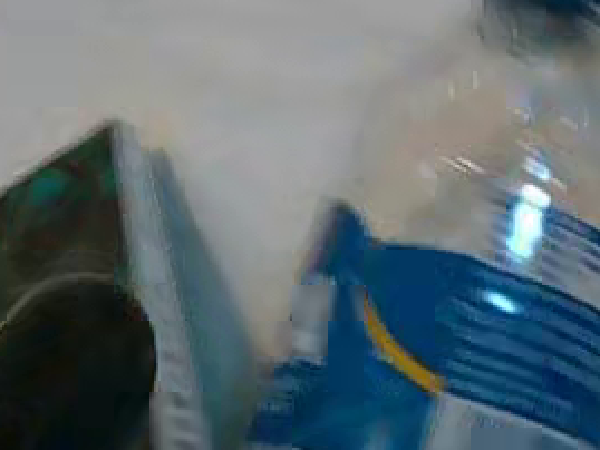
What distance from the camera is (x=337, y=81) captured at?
0.238 meters

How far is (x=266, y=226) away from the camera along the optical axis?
0.220 metres

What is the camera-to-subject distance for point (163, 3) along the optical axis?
0.954 ft

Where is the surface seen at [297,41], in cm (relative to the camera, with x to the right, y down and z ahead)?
(0.0, -5.0, 25.4)

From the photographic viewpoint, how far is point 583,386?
151 millimetres

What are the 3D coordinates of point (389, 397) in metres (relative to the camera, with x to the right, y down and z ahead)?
(0.015, 0.029, 0.152)

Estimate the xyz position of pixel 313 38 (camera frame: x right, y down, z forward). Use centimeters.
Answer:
(0.4, -5.0, 25.2)

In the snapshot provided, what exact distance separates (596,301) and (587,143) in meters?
0.037

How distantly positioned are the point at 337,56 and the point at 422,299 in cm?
10.4

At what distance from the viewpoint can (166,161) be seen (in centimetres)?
24.8

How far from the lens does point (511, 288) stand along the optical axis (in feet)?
0.507

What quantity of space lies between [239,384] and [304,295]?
33 millimetres

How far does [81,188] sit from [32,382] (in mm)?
156

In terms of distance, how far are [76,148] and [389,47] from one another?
85 mm

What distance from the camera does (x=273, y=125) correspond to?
0.239 m

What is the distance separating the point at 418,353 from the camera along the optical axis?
15.3 centimetres

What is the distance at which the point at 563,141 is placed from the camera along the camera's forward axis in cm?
17.7
